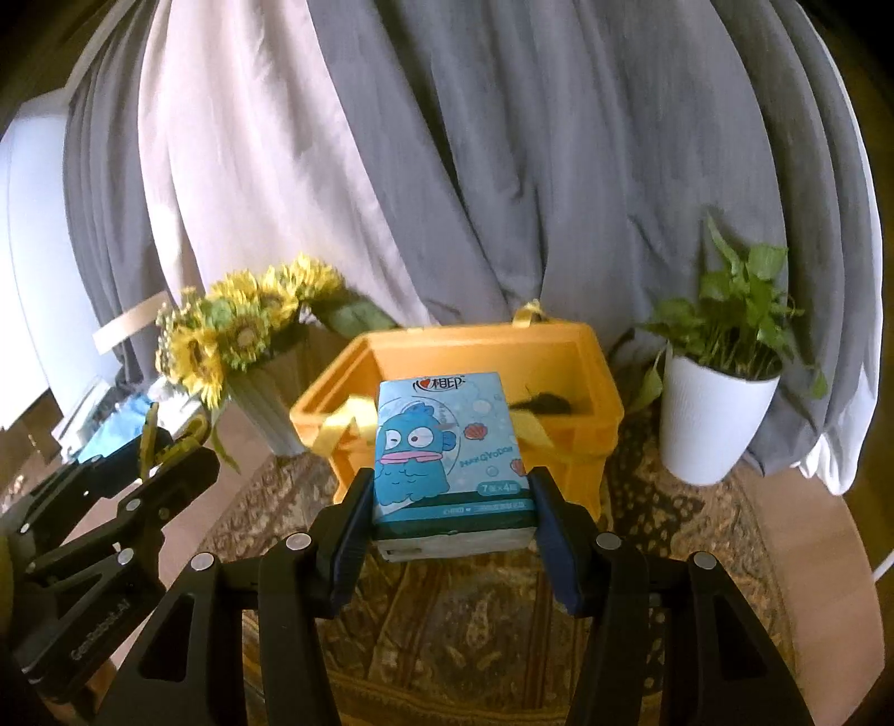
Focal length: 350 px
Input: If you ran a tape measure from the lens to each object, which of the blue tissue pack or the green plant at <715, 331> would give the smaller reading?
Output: The blue tissue pack
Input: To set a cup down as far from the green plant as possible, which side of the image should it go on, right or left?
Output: Left
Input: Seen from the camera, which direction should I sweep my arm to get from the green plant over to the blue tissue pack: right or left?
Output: Left
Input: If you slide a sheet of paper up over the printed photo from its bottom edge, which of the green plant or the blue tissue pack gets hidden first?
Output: The blue tissue pack
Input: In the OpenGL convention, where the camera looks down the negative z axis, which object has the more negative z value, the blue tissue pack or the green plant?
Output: The green plant
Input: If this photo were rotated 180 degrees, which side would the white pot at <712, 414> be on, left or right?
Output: Left
